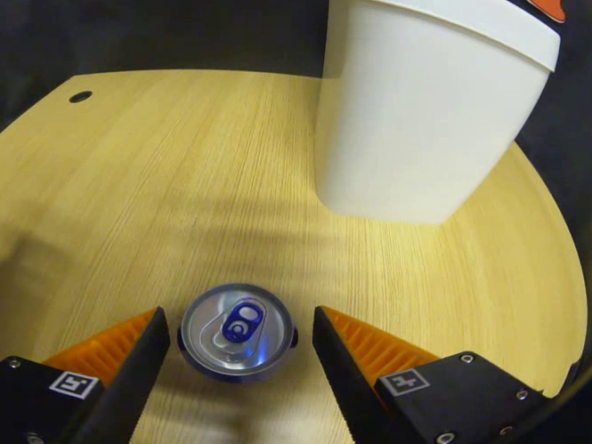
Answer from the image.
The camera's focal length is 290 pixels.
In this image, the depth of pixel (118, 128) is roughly 340 millimeters.
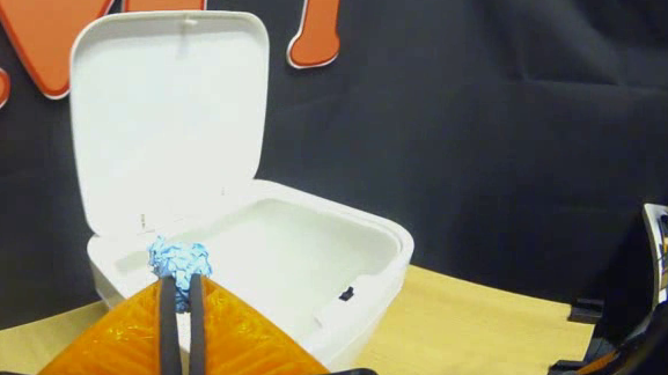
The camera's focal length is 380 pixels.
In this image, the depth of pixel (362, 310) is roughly 240 millimeters.
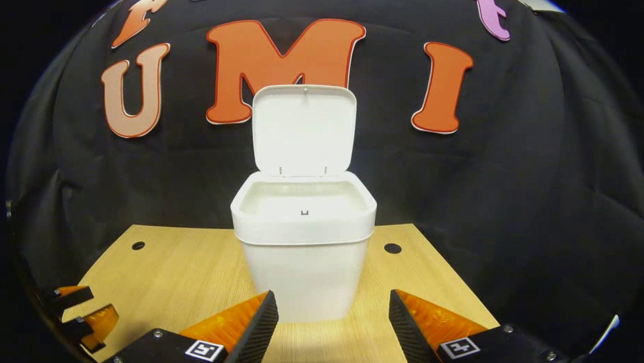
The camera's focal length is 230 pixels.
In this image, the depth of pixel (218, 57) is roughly 374 millimeters.
